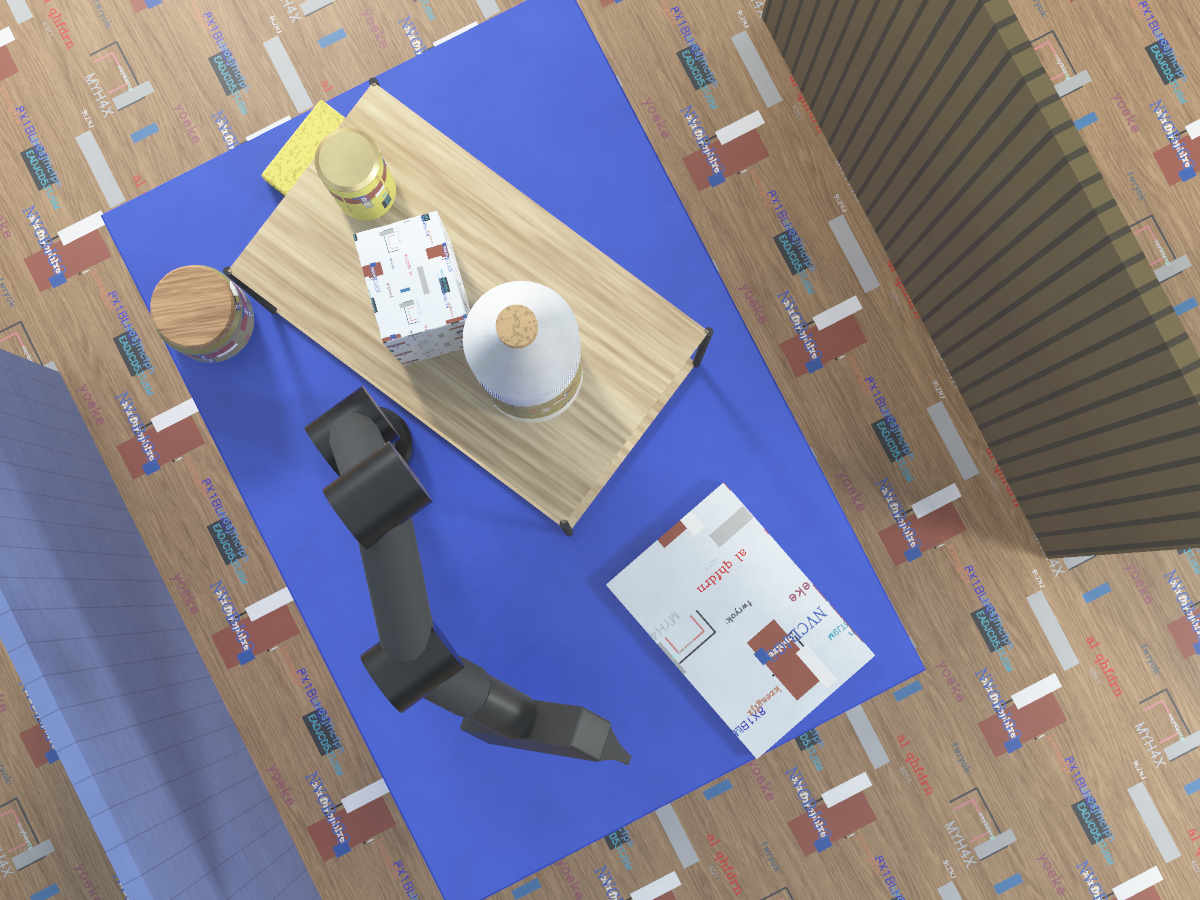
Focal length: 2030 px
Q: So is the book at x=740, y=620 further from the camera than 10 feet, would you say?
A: no
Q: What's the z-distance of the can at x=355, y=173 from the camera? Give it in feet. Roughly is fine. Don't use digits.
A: five feet
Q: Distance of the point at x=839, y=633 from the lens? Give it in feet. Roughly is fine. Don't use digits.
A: seven feet
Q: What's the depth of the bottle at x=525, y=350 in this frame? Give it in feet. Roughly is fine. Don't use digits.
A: five feet
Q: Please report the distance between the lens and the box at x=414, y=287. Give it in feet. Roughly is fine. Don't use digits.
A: five feet
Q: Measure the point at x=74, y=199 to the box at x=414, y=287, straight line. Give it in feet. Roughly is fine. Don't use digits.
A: four feet
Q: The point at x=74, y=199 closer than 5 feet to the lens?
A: no
